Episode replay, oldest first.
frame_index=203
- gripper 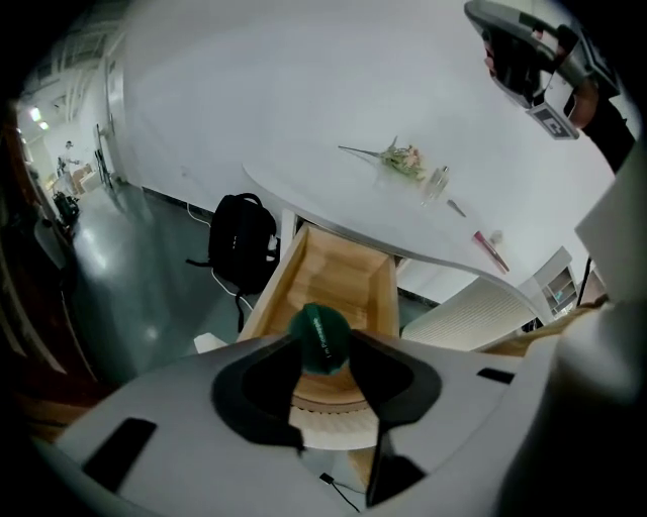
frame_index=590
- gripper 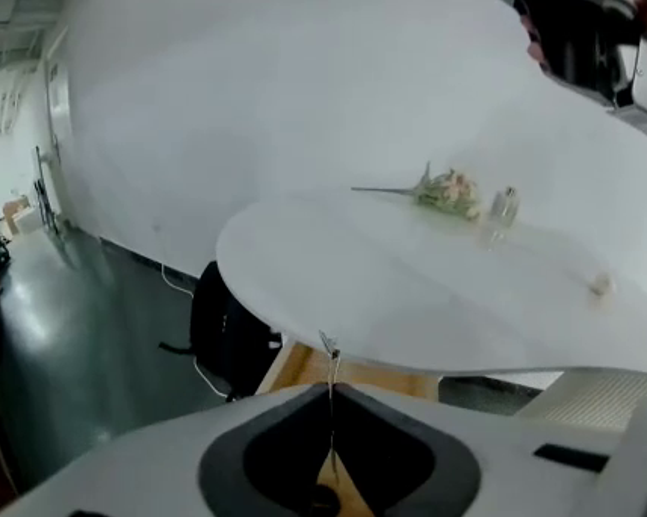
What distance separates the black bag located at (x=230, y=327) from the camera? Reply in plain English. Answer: Along the camera's viewing axis, the black bag located at (x=230, y=327) is 29.6 inches out.
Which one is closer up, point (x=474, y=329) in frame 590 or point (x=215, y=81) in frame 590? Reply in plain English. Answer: Comparing point (x=474, y=329) in frame 590 and point (x=215, y=81) in frame 590, the smaller distance from the camera belongs to point (x=474, y=329) in frame 590.
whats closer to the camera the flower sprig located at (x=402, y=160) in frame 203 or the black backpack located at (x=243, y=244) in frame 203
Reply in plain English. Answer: Of the flower sprig located at (x=402, y=160) in frame 203 and the black backpack located at (x=243, y=244) in frame 203, the one in front from the camera's view is the flower sprig.
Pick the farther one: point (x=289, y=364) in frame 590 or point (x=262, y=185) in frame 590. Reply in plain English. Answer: Of the pair point (x=289, y=364) in frame 590 and point (x=262, y=185) in frame 590, the one farther out is point (x=262, y=185) in frame 590.
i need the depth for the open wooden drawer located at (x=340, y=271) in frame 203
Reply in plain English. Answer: The camera sees the open wooden drawer located at (x=340, y=271) in frame 203 at a depth of 16.4 inches.
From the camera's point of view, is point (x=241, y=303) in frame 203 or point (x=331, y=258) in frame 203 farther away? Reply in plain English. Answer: Between point (x=331, y=258) in frame 203 and point (x=241, y=303) in frame 203, the object deeper in the scene is point (x=241, y=303) in frame 203.
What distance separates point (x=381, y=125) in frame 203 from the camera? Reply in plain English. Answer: The distance between the lens and point (x=381, y=125) in frame 203 is 17.9 inches.
